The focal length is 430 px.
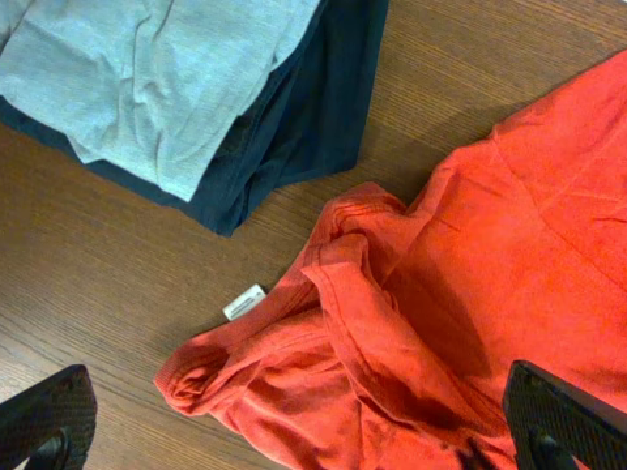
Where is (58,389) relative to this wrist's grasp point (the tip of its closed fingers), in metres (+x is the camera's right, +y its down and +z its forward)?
(-0.046, -0.004, -0.015)

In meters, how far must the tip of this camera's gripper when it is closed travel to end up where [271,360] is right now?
0.220

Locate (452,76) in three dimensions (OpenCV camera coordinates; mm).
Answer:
(99, -114, 305)

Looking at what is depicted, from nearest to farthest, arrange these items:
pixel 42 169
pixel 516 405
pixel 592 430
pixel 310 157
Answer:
pixel 592 430 → pixel 516 405 → pixel 310 157 → pixel 42 169

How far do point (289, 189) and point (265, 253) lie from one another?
0.050 m

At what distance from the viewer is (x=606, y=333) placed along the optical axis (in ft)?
0.998

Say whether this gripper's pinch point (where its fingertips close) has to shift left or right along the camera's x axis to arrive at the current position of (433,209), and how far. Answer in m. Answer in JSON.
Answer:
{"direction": "right", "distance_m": 0.081}

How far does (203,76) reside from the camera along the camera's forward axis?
0.775 feet

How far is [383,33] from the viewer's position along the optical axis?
0.304 m

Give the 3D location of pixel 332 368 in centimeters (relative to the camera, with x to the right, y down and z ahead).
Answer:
(1.3, 9.6, 30.3)

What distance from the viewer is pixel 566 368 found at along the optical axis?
0.307 metres

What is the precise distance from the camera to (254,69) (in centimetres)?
24.1

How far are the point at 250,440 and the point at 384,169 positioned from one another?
219 millimetres

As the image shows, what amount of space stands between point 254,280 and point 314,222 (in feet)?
0.202

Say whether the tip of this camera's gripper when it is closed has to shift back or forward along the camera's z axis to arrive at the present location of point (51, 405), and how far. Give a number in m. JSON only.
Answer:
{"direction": "back", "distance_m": 0.017}

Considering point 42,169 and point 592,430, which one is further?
point 42,169

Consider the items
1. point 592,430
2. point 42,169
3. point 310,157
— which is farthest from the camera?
point 42,169

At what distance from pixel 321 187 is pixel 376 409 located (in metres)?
0.159

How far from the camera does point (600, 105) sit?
0.989 ft

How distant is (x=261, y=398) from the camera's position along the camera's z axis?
11.88 inches

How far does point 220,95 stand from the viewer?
0.786 ft

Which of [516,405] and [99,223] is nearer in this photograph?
[516,405]

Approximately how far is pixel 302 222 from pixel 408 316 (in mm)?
102

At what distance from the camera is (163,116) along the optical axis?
23.8 cm

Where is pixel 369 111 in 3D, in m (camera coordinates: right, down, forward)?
(0.040, -0.089, 0.307)

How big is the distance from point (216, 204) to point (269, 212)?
0.047 meters
